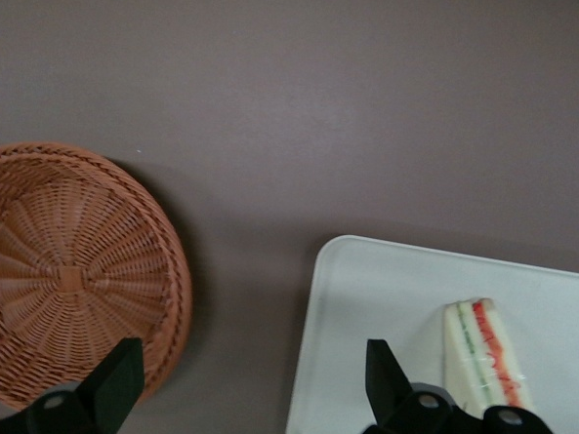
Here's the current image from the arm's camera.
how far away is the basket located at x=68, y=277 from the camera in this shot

41.8 cm

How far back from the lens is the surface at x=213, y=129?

40.1 cm

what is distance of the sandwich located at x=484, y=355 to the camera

35.8 cm

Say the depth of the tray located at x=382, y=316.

40.7 cm

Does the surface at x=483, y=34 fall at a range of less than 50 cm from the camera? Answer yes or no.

yes

